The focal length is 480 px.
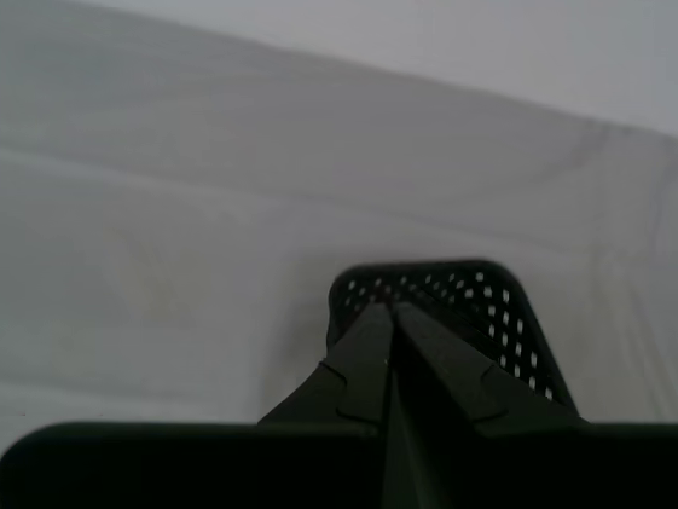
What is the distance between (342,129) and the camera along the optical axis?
45.1cm

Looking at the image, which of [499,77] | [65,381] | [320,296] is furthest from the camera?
[499,77]

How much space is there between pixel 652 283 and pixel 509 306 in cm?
19.9

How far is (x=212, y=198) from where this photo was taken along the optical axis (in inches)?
15.12

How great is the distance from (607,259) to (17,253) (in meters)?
0.489

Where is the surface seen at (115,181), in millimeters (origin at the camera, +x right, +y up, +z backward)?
(-178, 58, -376)

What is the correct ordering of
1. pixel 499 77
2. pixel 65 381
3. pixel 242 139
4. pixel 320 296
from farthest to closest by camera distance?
pixel 499 77 → pixel 242 139 → pixel 320 296 → pixel 65 381

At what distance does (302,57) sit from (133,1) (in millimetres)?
178

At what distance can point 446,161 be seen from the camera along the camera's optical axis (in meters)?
0.453

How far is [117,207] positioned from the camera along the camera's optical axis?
365 millimetres

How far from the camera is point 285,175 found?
16.11 inches

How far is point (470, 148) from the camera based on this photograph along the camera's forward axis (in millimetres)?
471

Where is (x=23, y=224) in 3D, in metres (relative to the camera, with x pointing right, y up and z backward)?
(-0.228, 0.022, -0.342)

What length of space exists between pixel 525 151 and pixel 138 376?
0.416 meters

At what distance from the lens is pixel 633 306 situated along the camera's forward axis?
417mm

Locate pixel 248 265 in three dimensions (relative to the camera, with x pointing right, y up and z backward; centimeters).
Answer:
(-6.8, -0.8, -35.7)

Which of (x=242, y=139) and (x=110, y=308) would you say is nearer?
(x=110, y=308)

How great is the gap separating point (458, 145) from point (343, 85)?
0.441ft

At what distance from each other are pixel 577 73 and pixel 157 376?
0.492 metres

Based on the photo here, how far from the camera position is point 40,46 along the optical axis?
438 millimetres

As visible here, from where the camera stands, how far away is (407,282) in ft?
1.106

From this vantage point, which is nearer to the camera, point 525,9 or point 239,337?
point 239,337
